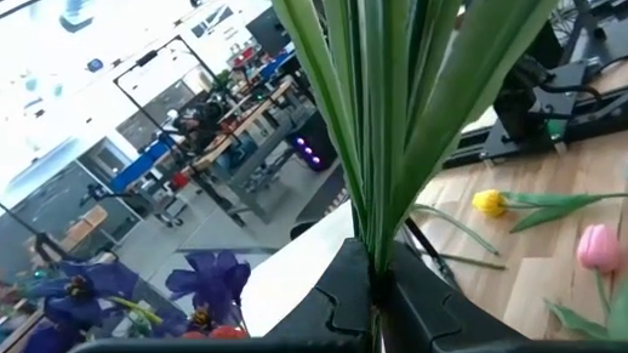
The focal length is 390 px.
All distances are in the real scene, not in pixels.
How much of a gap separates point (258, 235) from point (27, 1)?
2.828 meters

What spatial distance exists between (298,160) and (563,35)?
296.9 centimetres

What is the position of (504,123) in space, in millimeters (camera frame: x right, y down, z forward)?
(283, -79, 565)

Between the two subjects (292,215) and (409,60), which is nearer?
(409,60)

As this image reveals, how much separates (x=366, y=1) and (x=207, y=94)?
413.9cm

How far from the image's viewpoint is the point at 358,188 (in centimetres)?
9.3

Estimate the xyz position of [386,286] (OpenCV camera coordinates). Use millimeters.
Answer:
(16, 24, 85)

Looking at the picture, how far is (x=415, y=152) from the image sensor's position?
0.087 m

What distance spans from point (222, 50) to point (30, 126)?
1.973 m

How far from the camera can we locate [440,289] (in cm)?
7.4

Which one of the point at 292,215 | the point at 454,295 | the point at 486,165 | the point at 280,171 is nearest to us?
the point at 454,295

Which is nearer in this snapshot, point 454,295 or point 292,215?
point 454,295

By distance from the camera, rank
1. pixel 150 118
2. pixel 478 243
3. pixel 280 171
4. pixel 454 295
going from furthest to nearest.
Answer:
pixel 280 171 → pixel 150 118 → pixel 478 243 → pixel 454 295

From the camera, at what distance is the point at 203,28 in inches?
170.49

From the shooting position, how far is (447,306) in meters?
0.067

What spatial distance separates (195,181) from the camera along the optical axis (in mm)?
3960

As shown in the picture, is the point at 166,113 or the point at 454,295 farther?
the point at 166,113

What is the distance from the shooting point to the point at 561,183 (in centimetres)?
47.0

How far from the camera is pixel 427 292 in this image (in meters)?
0.072

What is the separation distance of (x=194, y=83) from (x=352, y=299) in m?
4.461

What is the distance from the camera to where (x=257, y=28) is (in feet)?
13.445

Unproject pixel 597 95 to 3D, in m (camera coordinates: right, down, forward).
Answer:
(0.377, -0.109, 0.498)

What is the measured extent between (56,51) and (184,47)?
3.785 feet
